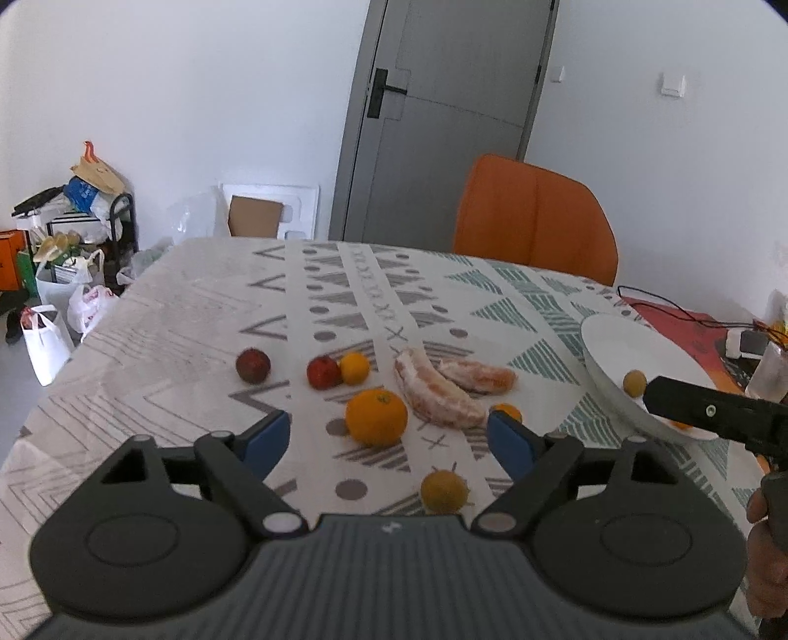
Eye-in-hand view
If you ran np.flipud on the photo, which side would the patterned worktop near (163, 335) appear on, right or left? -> Left.
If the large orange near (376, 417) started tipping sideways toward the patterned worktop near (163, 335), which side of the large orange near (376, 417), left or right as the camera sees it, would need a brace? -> Left.
